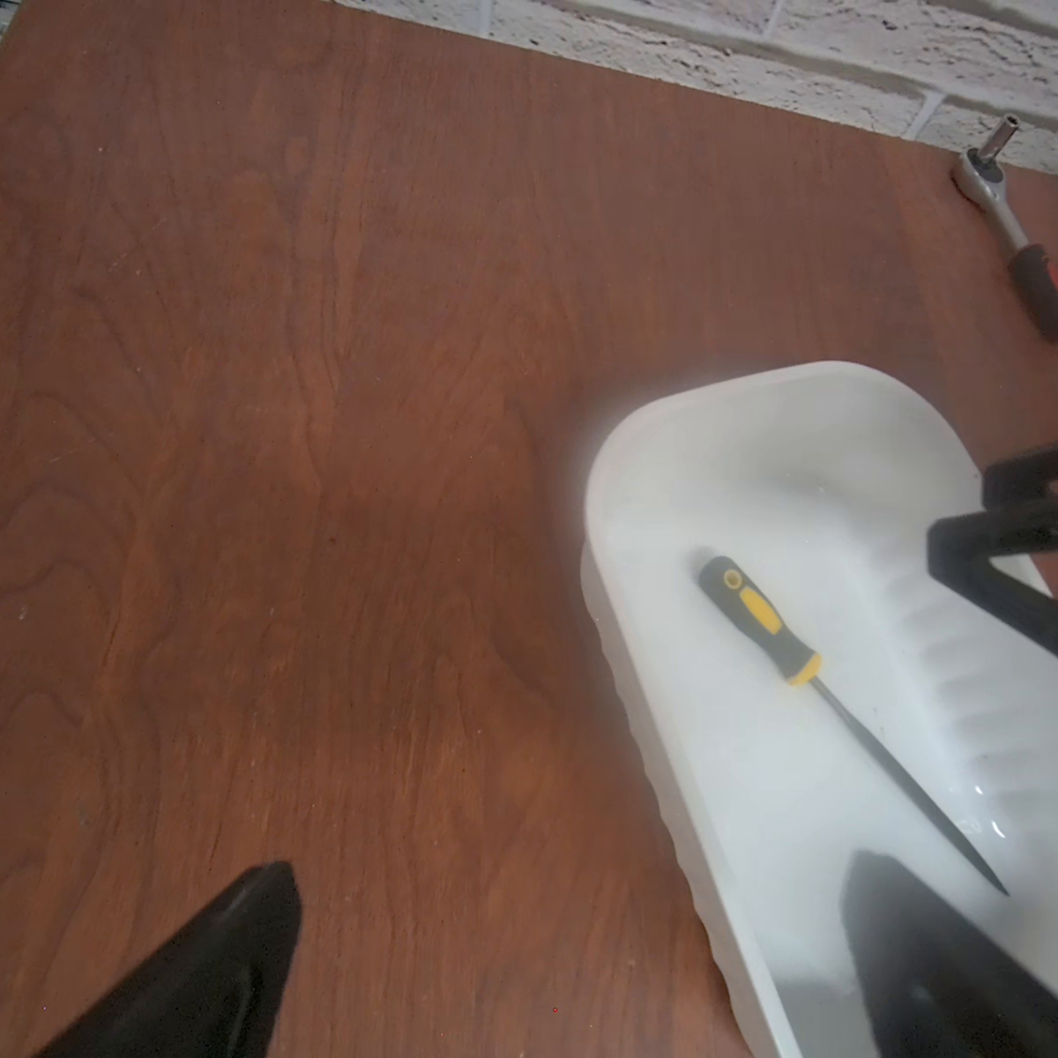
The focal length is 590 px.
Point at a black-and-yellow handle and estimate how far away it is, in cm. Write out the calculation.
Position in the image: (726, 585)
Edge pixels: (707, 563), (812, 678)
Span in the image = sqrt((812 - 707)^2 + (678 - 563)^2) = 156 px
True span ≈ 6.6 cm
Distance = focal length * true span / span in the image = 590 * 6.6 / 156 = 25.0 cm
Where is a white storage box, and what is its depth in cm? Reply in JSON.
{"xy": [797, 472], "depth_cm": 29.8}
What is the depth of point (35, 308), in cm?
26.1
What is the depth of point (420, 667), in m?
0.237
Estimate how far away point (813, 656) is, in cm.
26.6
